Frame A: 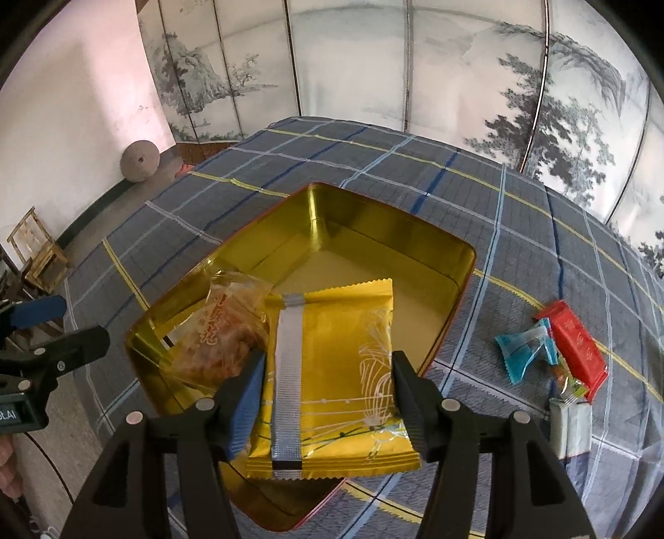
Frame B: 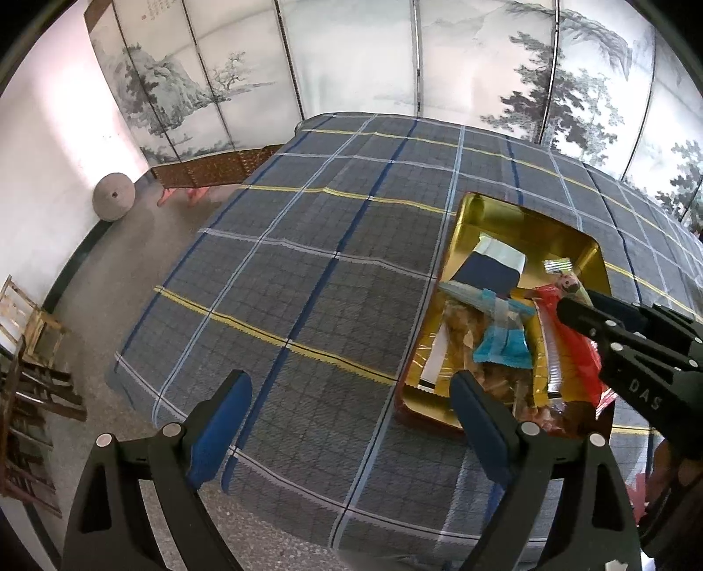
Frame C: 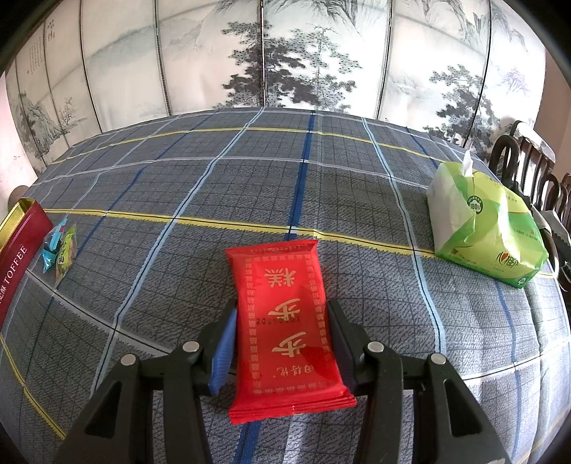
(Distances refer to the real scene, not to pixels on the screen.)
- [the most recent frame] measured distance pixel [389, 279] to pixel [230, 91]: 94.6 cm
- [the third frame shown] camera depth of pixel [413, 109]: 69.6 cm
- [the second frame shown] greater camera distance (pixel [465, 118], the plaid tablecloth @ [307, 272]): Pixel [465, 118]
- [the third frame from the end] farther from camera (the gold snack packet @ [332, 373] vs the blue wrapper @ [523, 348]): The blue wrapper
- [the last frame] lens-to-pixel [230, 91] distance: 73.5 cm
